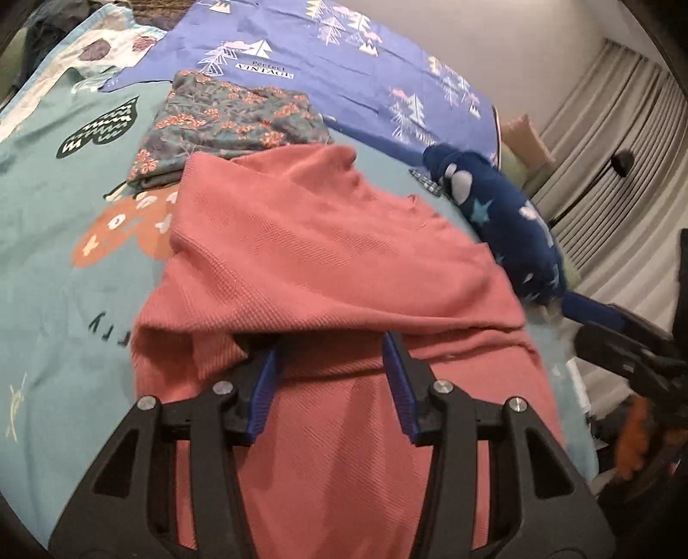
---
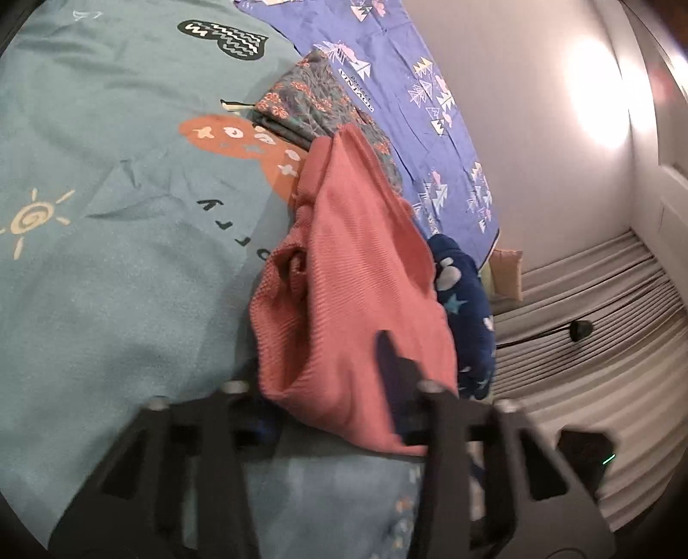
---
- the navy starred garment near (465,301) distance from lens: 0.459 m
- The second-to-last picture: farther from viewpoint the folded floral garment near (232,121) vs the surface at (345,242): the folded floral garment near (232,121)
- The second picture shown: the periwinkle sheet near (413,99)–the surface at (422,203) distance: 0.434 m
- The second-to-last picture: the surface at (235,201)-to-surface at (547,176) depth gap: 0.969 m
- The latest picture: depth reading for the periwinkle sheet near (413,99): 0.839 m
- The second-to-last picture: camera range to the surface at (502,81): 0.911 m
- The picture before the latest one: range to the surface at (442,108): 0.850 m
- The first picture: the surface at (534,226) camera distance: 0.305 m
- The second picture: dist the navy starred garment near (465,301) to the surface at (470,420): 0.446 m
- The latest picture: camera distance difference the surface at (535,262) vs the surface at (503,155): 0.392 m
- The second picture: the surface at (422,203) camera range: 0.889 m
